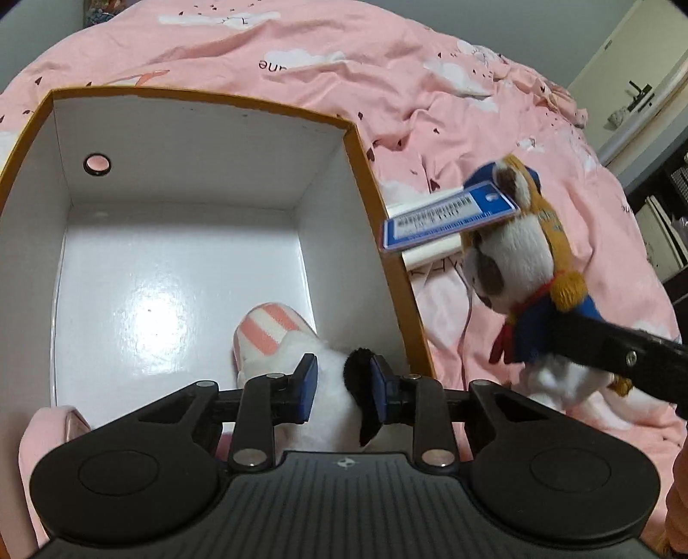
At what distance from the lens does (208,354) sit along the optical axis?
0.208m

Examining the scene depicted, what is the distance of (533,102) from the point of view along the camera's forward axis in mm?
780

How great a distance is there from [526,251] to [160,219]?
25.7cm

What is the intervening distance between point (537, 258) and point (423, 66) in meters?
0.527

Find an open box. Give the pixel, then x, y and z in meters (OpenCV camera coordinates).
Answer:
(357,142), at (0.010, -0.099, 0.200)

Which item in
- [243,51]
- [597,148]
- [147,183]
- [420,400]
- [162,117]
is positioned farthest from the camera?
[597,148]

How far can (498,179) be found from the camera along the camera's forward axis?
0.391 ft

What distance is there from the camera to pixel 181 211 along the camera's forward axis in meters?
0.241

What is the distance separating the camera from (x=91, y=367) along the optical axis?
0.543 feet

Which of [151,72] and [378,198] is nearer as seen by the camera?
[378,198]

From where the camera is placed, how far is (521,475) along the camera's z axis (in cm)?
4.8

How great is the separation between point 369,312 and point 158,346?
147 mm

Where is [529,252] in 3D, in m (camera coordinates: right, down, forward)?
(0.072, -0.014, 0.108)

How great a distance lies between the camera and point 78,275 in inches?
7.22

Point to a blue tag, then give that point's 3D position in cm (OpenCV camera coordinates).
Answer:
(447, 215), at (4.3, -3.0, 12.5)

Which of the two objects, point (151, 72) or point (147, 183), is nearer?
point (147, 183)

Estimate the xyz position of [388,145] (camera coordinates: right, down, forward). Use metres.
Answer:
(0.057, -0.179, 0.366)

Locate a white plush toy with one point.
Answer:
[280,344]

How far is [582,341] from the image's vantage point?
0.318 ft

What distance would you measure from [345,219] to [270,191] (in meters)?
0.087
